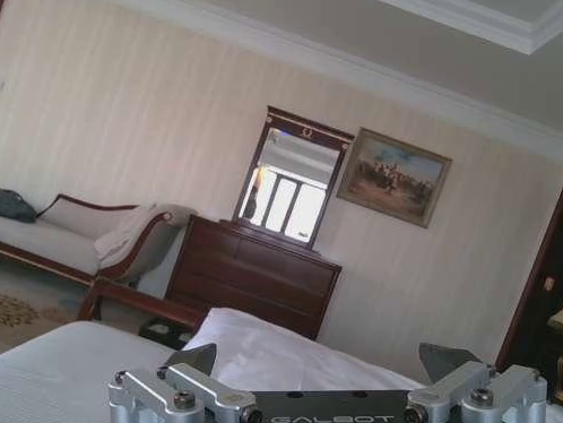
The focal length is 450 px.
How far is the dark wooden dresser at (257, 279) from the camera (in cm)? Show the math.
True size ≈ 113.3 cm
Edge pixels: (180, 254), (327, 303)
Size in the image = √((327 - 180)² + (303 - 254)²) = 155 px
Depth = focal length · true size / size in the image = 450 · 113.3 / 155 = 328.9 cm
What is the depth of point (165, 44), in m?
3.636
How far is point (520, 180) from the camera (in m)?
3.716
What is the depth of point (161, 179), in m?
3.679
